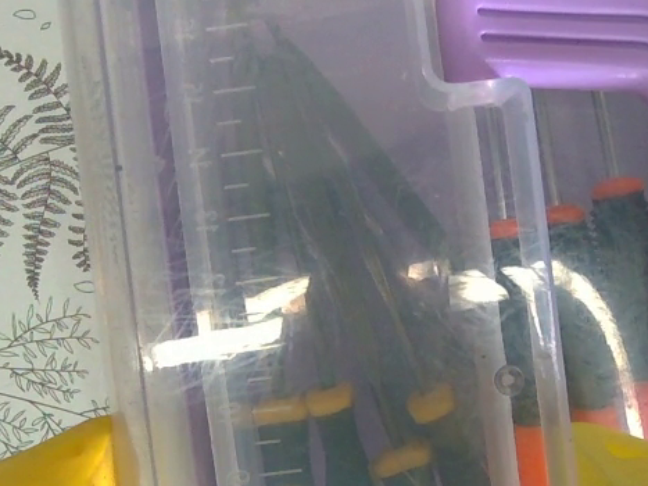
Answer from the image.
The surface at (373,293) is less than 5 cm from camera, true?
No
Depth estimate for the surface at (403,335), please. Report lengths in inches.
Approximately 4.1 in.
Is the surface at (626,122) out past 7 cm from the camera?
Yes
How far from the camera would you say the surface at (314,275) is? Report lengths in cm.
About 11.1 cm from the camera.
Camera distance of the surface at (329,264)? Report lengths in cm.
11.2 cm or so.
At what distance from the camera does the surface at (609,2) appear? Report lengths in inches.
Somewhere near 5.1 in.
